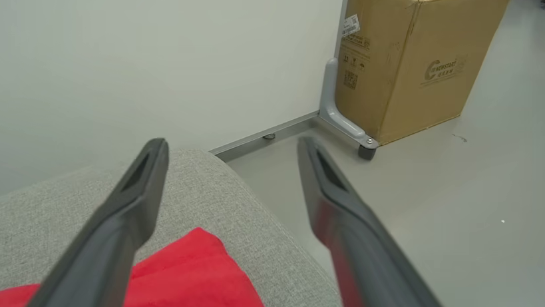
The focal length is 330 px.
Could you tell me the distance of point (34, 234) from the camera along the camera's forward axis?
0.895 ft

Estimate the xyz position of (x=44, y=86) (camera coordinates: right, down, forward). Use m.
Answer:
(-0.353, -0.101, 0.456)

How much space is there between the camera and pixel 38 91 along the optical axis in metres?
0.454

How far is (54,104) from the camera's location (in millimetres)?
481

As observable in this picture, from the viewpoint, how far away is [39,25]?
408 millimetres

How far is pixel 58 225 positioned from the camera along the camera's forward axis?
283 mm

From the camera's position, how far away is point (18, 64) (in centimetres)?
41.7

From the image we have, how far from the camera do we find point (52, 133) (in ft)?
1.662

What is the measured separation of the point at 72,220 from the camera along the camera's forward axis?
0.947ft

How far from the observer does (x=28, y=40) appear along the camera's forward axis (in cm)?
40.8
